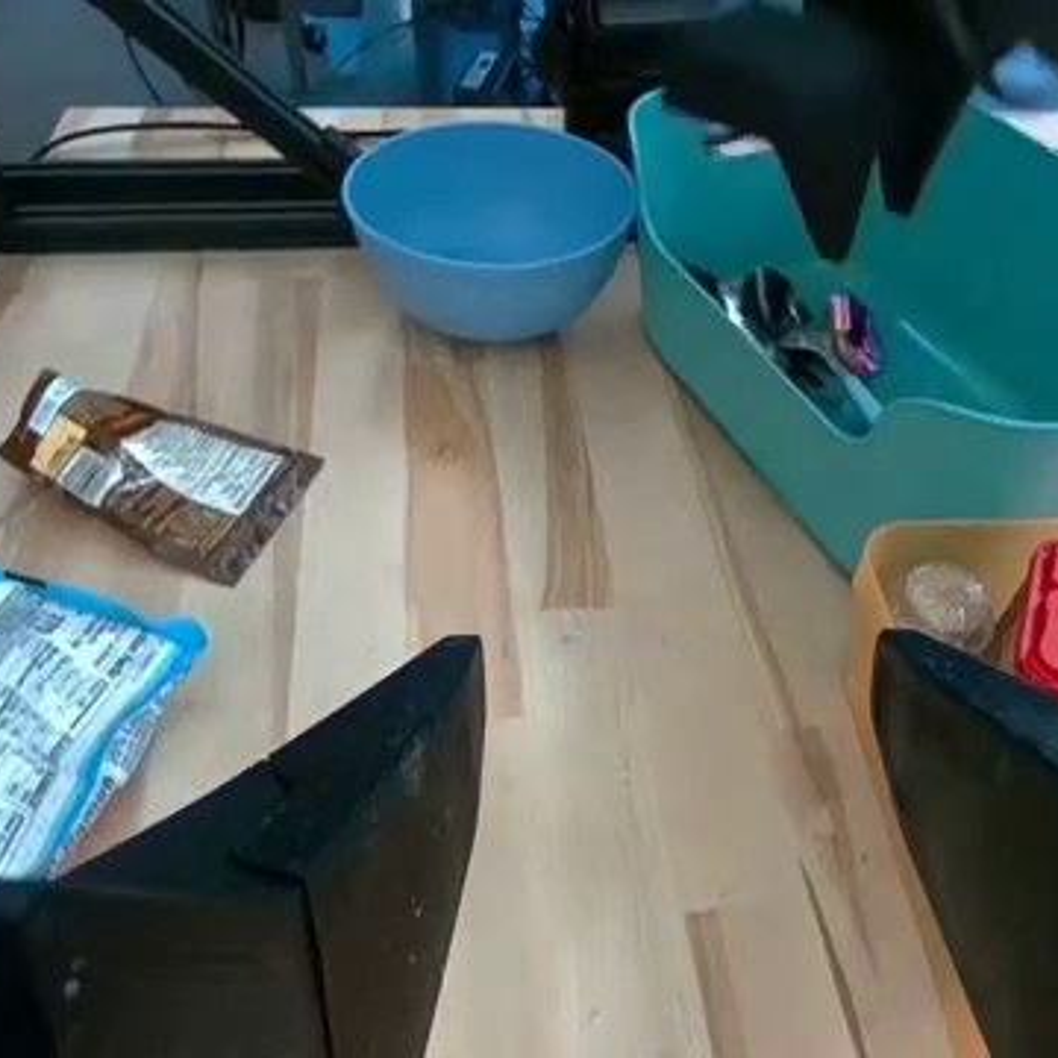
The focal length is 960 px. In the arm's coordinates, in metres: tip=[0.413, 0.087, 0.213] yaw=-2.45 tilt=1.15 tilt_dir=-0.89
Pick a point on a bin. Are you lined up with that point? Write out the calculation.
Bin: at (1056, 383)
Spot straight below the gripper: below the picture
Gap right in the picture ~ 0.217 m
Gap up in the picture ~ 0.324 m
Picture right, in the arm's axes = (cos(yaw), sin(yaw)) = (cos(-2.45), sin(-2.45)) = (-0.770, -0.638)
Picture up, in the arm's axes = (-sin(yaw), cos(yaw)) = (0.638, -0.770)
Move = gap right * picture right + gap up * picture up = 0.217 * (-0.770, -0.638) + 0.324 * (0.638, -0.770) = (0.040, -0.388) m
Target = tip + move = (0.413, 0.087) + (0.040, -0.388) = (0.453, -0.301) m
Length of the move = sqrt(0.040**2 + (-0.388)**2) = 0.390 m
Lined up (within 0.02 m)? 0.390 >= 0.02, so no
